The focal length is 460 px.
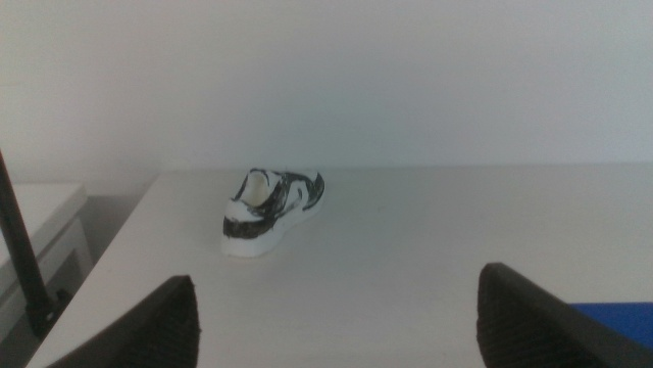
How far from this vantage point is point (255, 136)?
0.651 m

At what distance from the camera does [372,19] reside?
594 millimetres

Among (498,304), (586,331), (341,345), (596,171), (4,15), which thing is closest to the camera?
(586,331)

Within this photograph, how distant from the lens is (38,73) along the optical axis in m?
0.609

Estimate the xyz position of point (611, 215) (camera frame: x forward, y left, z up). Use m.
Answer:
(0.571, -0.351, -0.038)

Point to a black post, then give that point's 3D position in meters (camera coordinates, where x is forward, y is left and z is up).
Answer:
(20, 245), at (0.455, 0.299, -0.061)

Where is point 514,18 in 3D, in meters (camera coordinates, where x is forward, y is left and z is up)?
(0.595, -0.241, 0.211)

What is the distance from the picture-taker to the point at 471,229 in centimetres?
53.2

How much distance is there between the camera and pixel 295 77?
24.39 inches

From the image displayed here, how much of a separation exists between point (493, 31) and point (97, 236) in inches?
25.00

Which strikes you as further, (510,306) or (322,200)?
(322,200)

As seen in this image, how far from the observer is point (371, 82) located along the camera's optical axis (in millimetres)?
624

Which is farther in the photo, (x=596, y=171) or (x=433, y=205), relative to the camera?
(x=596, y=171)

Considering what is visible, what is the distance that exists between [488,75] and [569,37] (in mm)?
112

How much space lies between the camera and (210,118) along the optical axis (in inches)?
25.15

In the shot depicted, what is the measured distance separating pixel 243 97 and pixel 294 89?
0.231ft

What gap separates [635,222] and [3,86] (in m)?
0.820

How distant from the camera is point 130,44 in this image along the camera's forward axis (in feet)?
1.962
